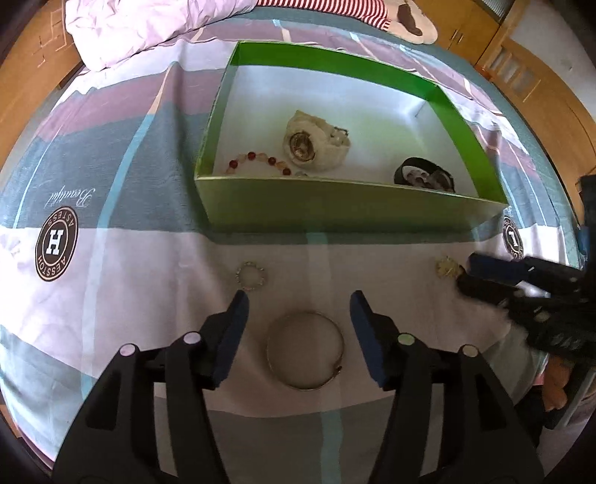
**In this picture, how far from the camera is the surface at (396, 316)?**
~17.2 centimeters.

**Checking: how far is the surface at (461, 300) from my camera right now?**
~18.9 centimeters.

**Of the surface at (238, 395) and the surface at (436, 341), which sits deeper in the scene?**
The surface at (436, 341).

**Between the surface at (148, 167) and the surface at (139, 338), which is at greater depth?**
The surface at (148, 167).

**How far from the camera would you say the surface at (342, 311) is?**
~16.7 centimeters.

